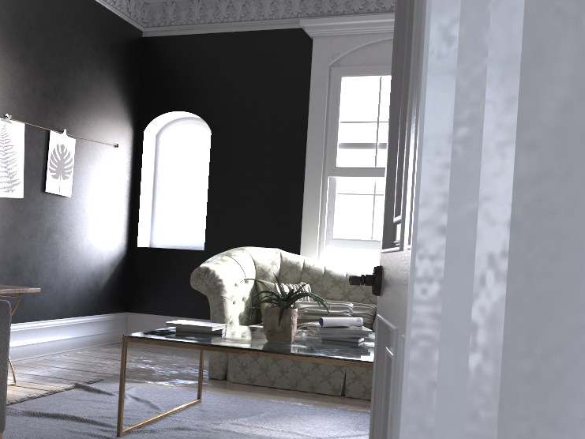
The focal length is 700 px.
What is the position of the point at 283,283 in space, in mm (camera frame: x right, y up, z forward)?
(-86, -585, 6343)

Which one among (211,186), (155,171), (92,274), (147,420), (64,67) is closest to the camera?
(147,420)

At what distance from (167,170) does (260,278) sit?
94.9 inches

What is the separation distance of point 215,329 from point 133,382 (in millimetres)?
1659

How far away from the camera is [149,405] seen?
4.53 metres

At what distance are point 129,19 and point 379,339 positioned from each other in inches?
264

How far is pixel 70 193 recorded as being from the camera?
673 centimetres

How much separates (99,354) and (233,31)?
3704 mm

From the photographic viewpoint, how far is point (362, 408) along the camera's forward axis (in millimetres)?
4970

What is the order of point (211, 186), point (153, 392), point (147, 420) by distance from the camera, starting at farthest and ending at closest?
point (211, 186) → point (153, 392) → point (147, 420)

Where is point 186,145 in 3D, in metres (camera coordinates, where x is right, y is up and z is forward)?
(-1.23, 0.86, 8.15)

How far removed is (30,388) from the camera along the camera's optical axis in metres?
4.87

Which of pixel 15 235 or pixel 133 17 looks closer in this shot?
pixel 15 235

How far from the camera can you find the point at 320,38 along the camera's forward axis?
23.9 ft

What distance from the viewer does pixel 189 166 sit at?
26.6ft

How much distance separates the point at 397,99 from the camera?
1797mm

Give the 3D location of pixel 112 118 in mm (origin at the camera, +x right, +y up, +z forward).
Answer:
(-1922, 1082, 7462)

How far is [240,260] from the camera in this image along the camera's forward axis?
6.24 meters

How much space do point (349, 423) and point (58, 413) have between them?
1.81 metres

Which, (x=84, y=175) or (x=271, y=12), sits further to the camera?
(x=271, y=12)

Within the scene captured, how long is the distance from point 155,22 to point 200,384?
185 inches

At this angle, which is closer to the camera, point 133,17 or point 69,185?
point 69,185

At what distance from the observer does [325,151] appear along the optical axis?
23.7 ft
